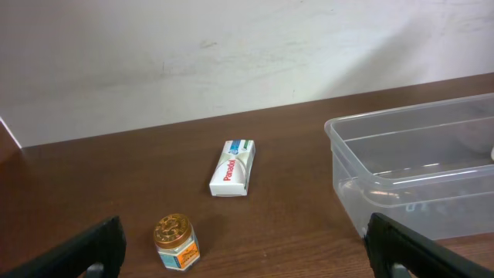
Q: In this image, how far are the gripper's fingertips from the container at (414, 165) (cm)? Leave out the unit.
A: 34.6
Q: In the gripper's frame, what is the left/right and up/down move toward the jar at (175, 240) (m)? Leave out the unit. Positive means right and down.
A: [-0.071, 0.126]
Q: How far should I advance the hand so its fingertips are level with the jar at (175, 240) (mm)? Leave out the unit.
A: 107
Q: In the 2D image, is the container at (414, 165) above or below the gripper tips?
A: above
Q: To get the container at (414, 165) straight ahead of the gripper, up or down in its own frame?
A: down
